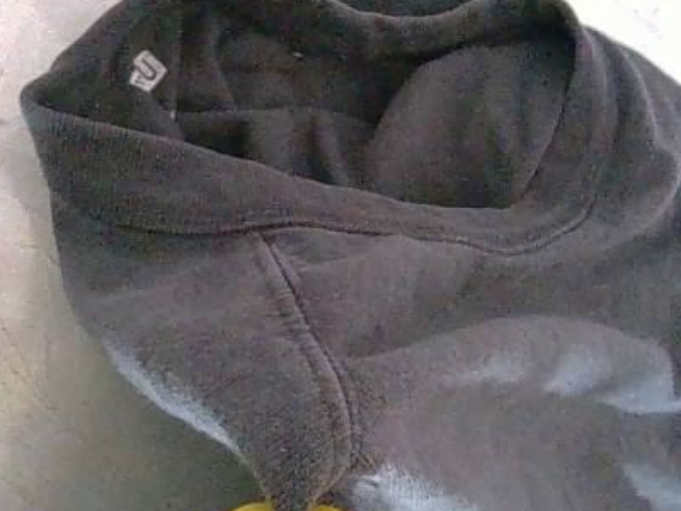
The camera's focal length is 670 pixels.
Query: Depth-wise, which is further back, point [664, 273] or point [104, 14]? Use a full sentence.
Result: In this photo, of point [664, 273] and point [104, 14], the more distant one is point [664, 273].
Query: Give me the direct distance from point [664, 273] to point [104, 14]. In mm, please. Use a full sentence.
Result: Between point [664, 273] and point [104, 14], the distance is 224 mm.
Query: What depth does the camera see point [87, 368] at, in mm? Use a full sentence.
Result: Point [87, 368] sits 205 mm from the camera.
Query: depth from camera for point [640, 293]
In mm, please. Use a full sentence.
Result: The camera is separated from point [640, 293] by 263 mm.
Query: I'd like the distance from the camera to point [222, 479]. In mm, please. Use a full sentence.
Result: The camera is separated from point [222, 479] by 227 mm.
